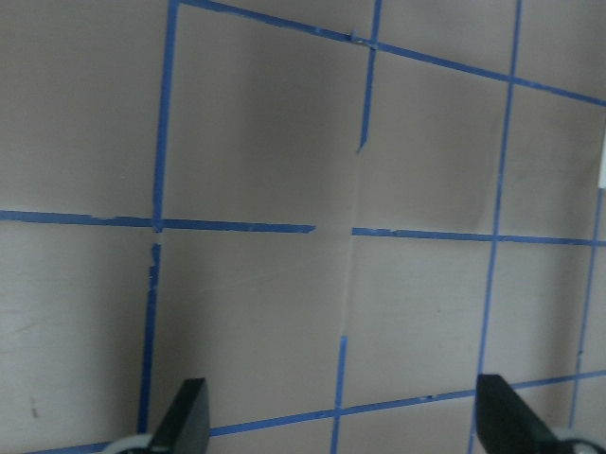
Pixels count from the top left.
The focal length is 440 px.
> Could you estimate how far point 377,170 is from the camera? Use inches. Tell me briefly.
22.6 inches.
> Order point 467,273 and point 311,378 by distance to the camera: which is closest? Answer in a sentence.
Point 311,378 is in front.
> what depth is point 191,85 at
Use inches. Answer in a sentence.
Point 191,85 sits about 18.5 inches away.
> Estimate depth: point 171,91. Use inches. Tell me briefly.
Close to 18.2 inches.
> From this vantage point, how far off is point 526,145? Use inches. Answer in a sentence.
The camera is 26.7 inches from point 526,145.
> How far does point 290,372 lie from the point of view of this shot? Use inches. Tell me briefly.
Approximately 21.4 inches.
